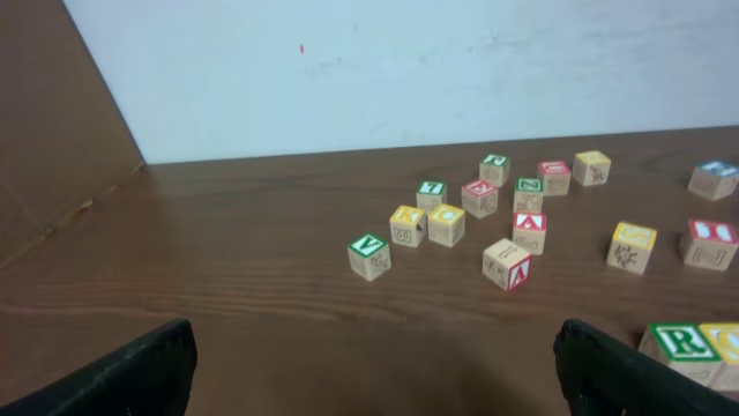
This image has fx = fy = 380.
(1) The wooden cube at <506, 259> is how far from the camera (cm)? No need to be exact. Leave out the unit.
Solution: 33
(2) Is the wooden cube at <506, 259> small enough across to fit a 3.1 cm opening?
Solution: No
